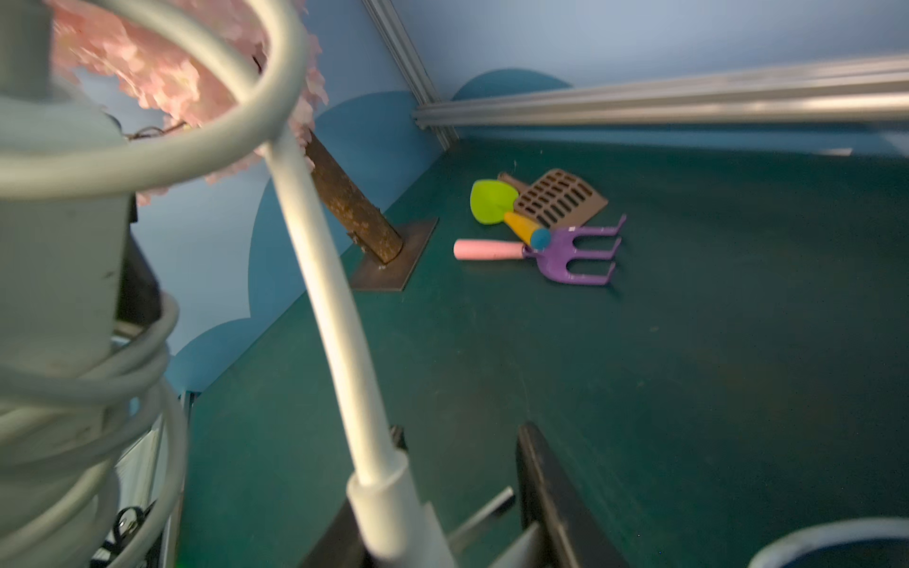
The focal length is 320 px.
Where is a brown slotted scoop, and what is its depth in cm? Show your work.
Location: (560, 199)
Edges: (514, 201), (601, 195)
Apparent size = √((601 − 514)² + (201 − 195)²) = 87 px
True size ≈ 10.8 cm
Distance from the camera = focal length × true size / apparent size = 320 × 10.8 / 87 = 39.7 cm
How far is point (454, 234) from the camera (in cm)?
50.7
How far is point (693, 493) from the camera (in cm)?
19.8
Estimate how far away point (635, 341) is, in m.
0.272
